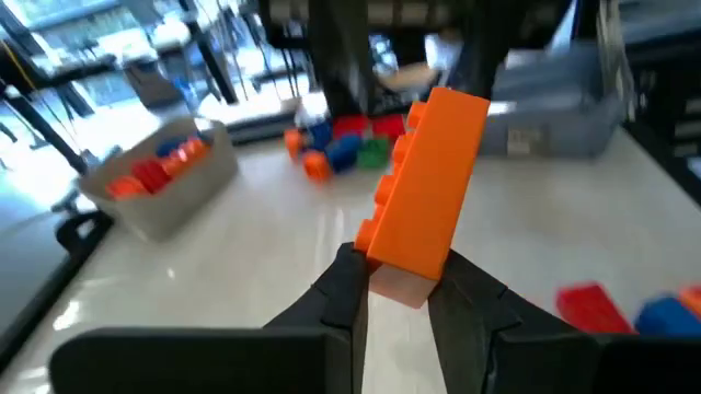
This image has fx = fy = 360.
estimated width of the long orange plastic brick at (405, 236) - 1.9 centimeters.
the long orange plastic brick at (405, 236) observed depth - 8.9 centimeters.
